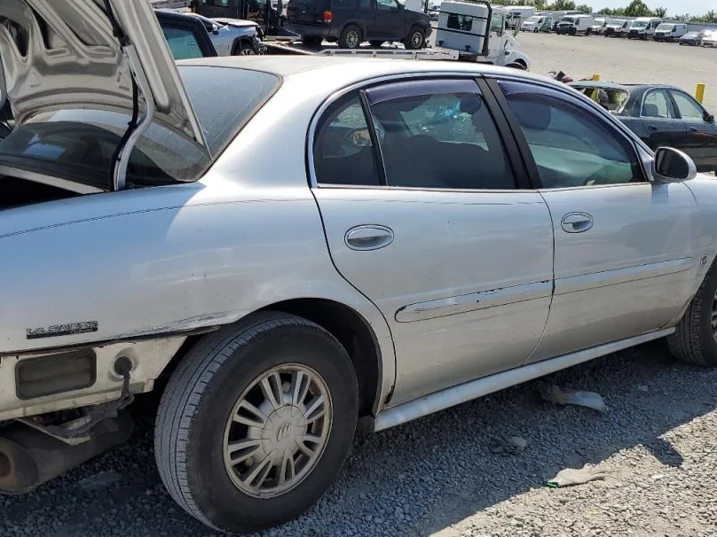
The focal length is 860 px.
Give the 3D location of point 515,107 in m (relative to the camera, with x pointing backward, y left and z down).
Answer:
(-3.91, -0.70, -0.72)

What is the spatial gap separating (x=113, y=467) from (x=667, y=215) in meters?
2.91

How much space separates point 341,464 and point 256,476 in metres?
0.37

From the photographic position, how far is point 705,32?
172 feet

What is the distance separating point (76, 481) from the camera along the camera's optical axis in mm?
3341

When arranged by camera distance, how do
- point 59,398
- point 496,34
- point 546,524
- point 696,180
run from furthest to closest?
point 496,34 → point 696,180 → point 546,524 → point 59,398

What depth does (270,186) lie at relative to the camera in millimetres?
2960

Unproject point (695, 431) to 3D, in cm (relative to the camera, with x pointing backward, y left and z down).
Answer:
(-419, -162, 79)

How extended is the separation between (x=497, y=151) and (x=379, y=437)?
4.57ft

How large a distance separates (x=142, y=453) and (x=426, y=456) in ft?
4.03

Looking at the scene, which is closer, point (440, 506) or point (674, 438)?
point (440, 506)

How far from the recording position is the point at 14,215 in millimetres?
2583

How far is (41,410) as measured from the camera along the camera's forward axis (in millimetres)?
2543

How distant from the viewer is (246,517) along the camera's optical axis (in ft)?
9.64

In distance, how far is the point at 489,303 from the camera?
3.52 meters

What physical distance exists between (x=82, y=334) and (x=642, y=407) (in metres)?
3.04

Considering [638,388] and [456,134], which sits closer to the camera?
[456,134]

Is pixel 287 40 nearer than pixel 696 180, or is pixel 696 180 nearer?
pixel 696 180

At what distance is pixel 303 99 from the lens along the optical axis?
3.20 meters

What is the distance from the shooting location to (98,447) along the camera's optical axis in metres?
2.90

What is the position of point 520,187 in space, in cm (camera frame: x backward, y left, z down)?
(-377, -70, -35)

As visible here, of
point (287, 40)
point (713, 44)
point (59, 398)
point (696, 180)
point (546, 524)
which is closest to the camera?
point (59, 398)

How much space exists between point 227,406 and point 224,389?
0.22 feet
